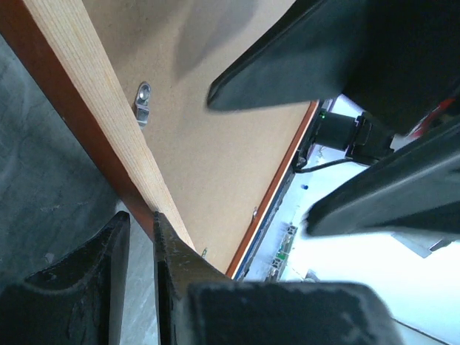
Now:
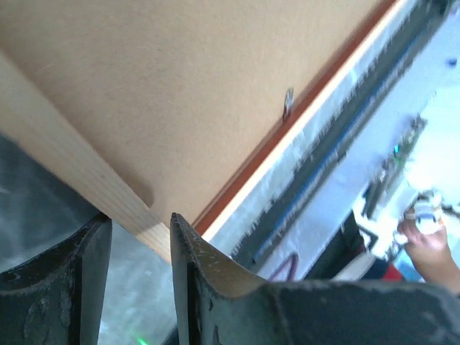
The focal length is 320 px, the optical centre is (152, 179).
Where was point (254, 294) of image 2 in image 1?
on the gripper
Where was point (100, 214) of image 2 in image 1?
on the gripper
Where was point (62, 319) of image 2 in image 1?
on the gripper
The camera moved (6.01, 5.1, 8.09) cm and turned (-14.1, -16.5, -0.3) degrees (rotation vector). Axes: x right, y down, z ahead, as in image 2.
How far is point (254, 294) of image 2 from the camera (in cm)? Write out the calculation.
In image 1: it moves with the camera, so can't triangulate
Estimated depth ≈ 4.0 cm
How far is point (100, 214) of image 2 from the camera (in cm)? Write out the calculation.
In image 1: it moves with the camera, so can't triangulate
Estimated depth ≈ 13.6 cm
